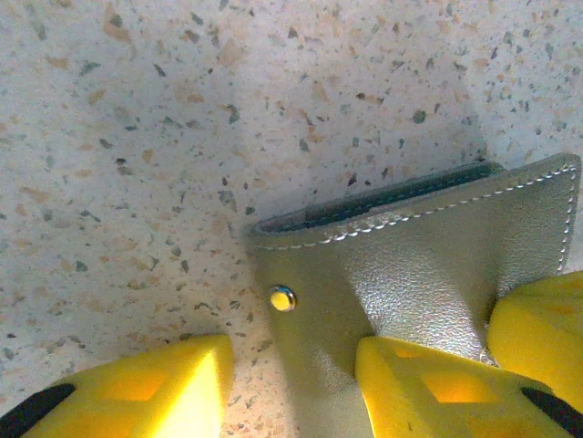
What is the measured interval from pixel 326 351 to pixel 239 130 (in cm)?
5.6

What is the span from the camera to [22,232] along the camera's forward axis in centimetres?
6.8

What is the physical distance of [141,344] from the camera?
8.3 cm

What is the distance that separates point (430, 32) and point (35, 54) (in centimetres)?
8.0

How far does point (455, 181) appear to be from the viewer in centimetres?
9.4

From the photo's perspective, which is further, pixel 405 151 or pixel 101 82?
pixel 405 151

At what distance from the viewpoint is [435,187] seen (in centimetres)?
9.2

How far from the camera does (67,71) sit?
0.062 metres

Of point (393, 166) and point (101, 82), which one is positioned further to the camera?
point (393, 166)

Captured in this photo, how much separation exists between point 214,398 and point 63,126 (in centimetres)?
6.3

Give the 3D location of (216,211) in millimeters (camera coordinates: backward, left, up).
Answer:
(-79, 17, 2)

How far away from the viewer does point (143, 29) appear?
2.51 inches

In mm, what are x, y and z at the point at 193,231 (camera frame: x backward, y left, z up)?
(-79, 22, -3)

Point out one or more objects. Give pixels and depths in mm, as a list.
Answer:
- card holder (428, 265): 82 mm
- table (183, 137): 72 mm

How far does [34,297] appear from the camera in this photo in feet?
0.237

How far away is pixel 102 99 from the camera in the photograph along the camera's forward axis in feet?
0.214
